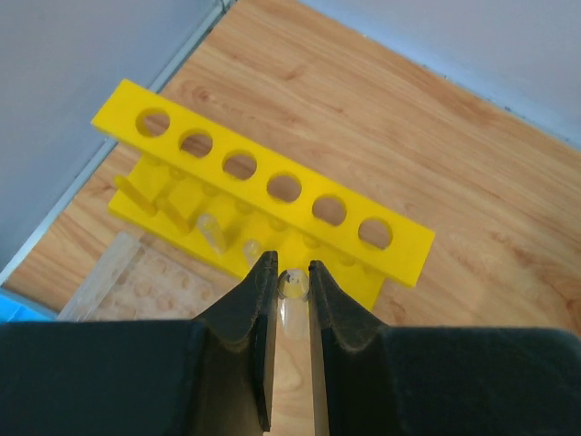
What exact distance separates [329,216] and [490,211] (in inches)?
6.07

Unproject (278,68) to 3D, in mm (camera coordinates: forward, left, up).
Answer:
(361, 12, 150)

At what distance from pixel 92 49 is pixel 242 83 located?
5.12 inches

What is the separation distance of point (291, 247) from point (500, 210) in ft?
0.669

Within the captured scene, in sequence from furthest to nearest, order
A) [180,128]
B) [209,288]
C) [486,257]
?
[486,257], [209,288], [180,128]

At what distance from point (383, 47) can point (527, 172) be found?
19.4cm

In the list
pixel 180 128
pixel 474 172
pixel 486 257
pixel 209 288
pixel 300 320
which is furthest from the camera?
pixel 474 172

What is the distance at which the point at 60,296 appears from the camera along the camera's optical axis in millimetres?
285

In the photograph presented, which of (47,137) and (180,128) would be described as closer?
(180,128)

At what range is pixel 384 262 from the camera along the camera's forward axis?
0.215 meters

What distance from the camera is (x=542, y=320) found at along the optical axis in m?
0.304

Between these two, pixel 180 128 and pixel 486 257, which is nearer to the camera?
pixel 180 128

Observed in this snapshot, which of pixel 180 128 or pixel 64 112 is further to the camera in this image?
pixel 64 112

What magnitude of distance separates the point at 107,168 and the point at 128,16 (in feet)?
0.441

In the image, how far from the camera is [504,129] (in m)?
0.359

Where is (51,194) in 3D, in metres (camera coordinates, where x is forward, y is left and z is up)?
(0.338, 0.225, 0.022)

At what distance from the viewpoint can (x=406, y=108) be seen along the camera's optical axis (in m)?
0.358

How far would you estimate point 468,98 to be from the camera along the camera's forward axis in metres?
0.365

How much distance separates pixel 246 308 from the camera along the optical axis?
0.299ft

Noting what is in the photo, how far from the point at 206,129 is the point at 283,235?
106mm

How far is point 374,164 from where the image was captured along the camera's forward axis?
338 millimetres

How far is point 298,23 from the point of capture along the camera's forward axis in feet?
1.243

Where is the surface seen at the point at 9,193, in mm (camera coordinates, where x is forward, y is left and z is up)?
(297, 232, 20)
